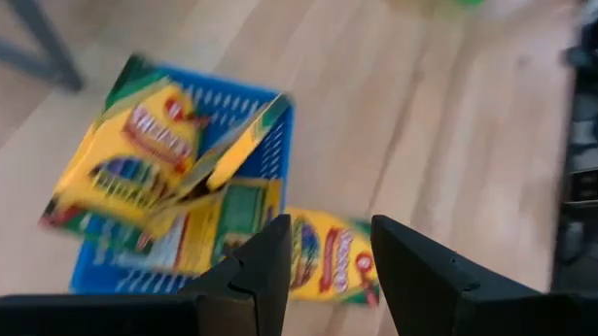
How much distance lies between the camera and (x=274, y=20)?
329mm

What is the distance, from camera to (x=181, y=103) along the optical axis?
22.2 centimetres

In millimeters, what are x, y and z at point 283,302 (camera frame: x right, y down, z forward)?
(-4, 37, 87)

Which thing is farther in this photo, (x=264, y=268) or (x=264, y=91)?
(x=264, y=91)

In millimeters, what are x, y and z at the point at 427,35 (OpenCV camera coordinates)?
(162, -167, 394)

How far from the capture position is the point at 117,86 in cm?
19.2

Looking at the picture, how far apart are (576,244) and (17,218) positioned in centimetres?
54.0

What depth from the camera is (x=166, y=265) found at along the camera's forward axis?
204mm

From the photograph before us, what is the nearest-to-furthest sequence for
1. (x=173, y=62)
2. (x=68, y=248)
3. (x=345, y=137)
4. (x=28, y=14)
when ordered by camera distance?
(x=28, y=14)
(x=68, y=248)
(x=173, y=62)
(x=345, y=137)

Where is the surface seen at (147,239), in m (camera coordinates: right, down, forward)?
(-0.097, 0.046, 0.201)

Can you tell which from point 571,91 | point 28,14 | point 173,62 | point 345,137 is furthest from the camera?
point 571,91

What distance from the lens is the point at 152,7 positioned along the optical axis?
29.1cm

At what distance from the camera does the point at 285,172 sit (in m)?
0.23

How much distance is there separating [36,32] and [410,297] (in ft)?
0.80

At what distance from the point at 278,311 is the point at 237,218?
14.5 cm

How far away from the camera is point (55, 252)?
0.22 metres

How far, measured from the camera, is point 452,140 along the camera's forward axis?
0.36 metres

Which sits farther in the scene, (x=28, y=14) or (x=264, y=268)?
(x=28, y=14)

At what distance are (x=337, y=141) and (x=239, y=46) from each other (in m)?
0.13

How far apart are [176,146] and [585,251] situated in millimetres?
454

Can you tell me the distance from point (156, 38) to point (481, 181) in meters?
0.37

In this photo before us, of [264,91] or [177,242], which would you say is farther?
[264,91]

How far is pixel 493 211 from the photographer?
346 mm
